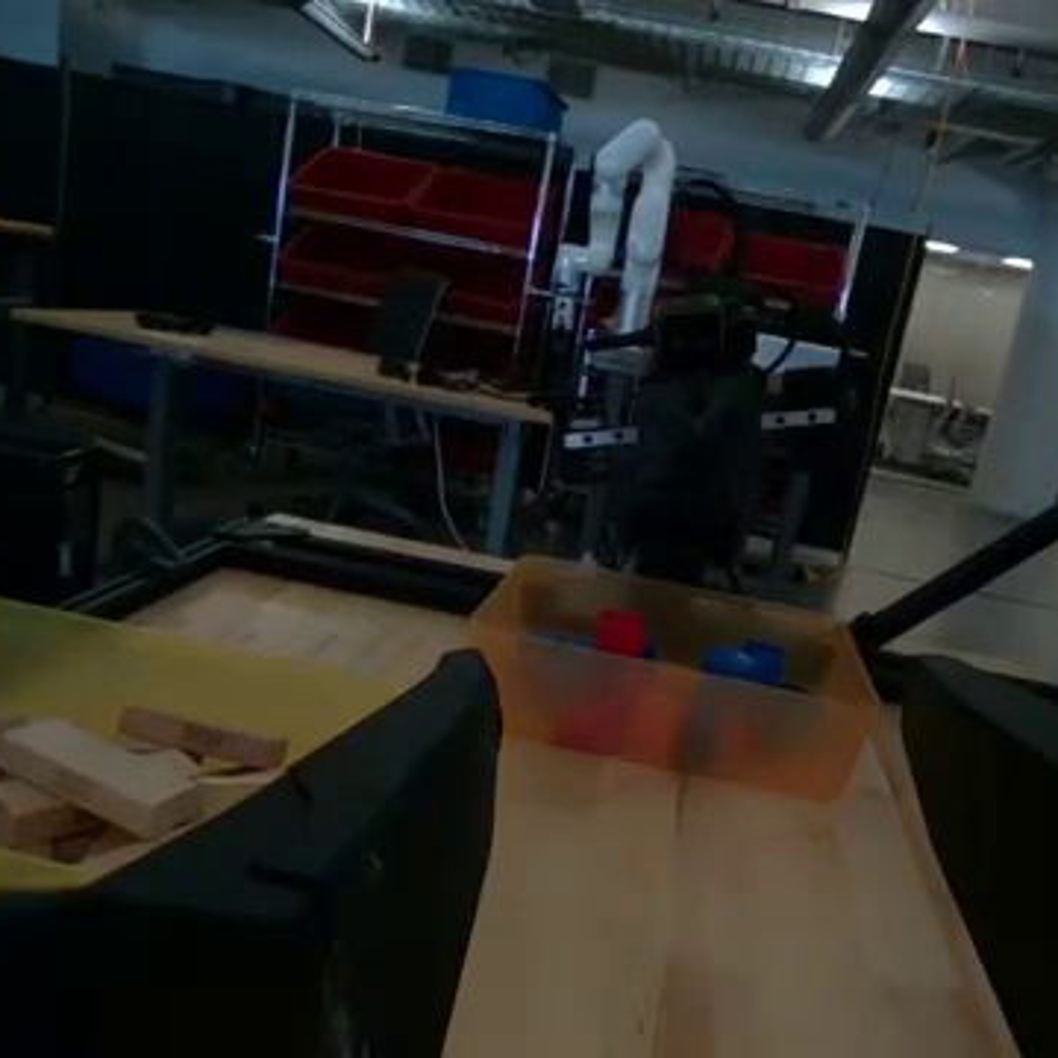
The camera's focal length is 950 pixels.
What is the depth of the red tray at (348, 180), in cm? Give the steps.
Actual size ≈ 48.6 cm
Edge pixels: (297, 172), (413, 193)
Size in pixels = √((413 - 297)² + (193 - 172)²) = 118 px
Distance from the camera = focal length × actual size / size in pixels = 950 × 48.6 / 118 = 391.3 cm
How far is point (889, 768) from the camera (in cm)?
64.6
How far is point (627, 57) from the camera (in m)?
4.788
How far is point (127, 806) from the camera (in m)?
0.355
